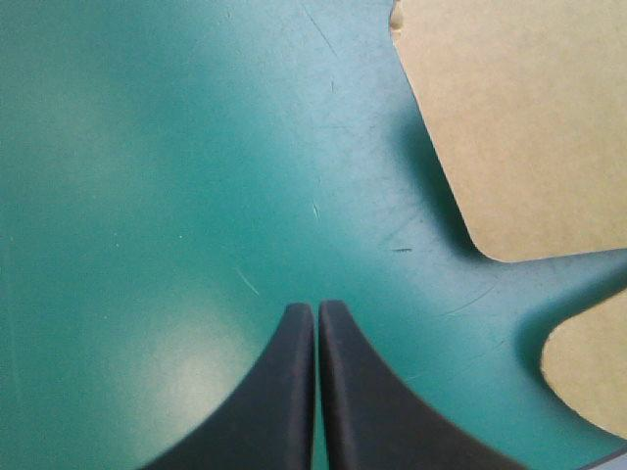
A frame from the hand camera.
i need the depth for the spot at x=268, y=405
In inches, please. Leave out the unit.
3

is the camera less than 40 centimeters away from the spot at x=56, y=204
Yes.

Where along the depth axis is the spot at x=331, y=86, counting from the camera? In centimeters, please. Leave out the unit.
27

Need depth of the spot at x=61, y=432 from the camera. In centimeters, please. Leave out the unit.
28

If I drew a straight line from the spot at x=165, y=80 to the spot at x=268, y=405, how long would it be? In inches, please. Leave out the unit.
10

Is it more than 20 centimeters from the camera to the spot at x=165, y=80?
Yes.

